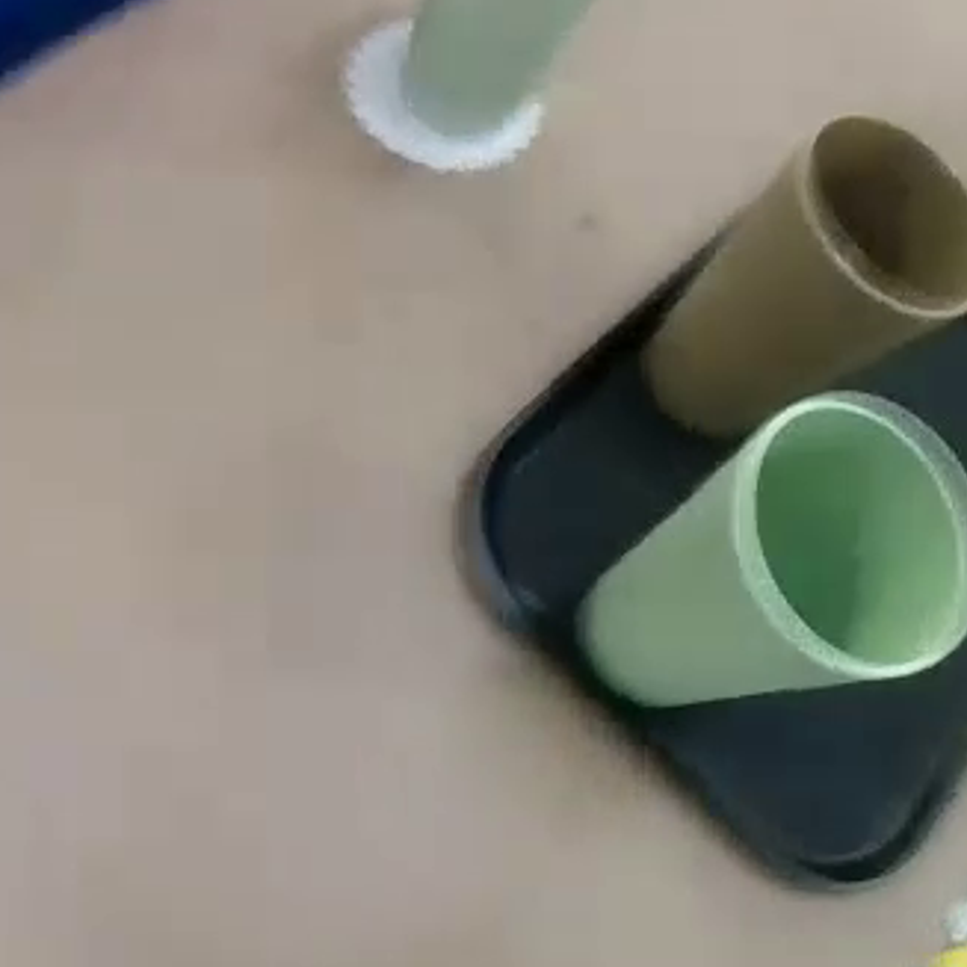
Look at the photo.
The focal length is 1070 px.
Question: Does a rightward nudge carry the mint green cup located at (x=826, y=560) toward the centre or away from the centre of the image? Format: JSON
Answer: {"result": "away from the centre"}

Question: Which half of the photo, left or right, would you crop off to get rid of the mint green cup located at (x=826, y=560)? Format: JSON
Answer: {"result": "right"}

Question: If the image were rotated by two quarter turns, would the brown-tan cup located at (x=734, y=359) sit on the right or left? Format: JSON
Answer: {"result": "left"}

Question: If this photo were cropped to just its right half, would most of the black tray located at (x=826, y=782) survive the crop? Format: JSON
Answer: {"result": "yes"}

